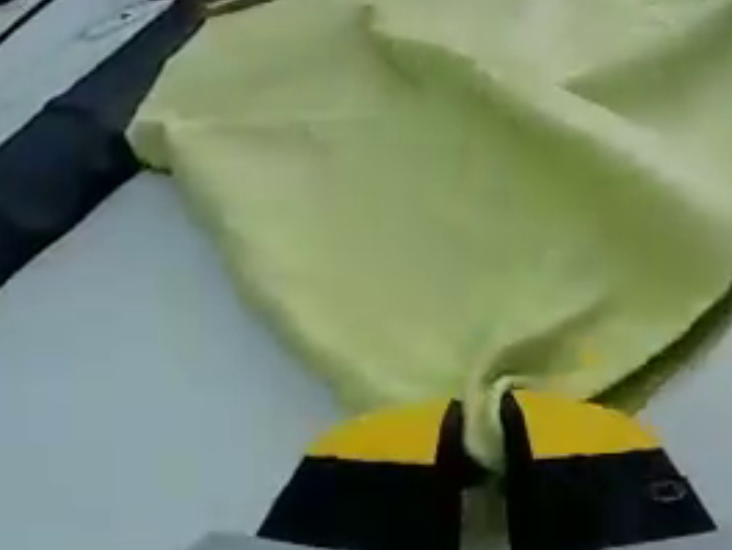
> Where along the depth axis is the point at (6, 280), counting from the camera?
Around 8.8 in.
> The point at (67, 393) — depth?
Around 7.0 in.
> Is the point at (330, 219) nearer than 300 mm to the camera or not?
Yes.
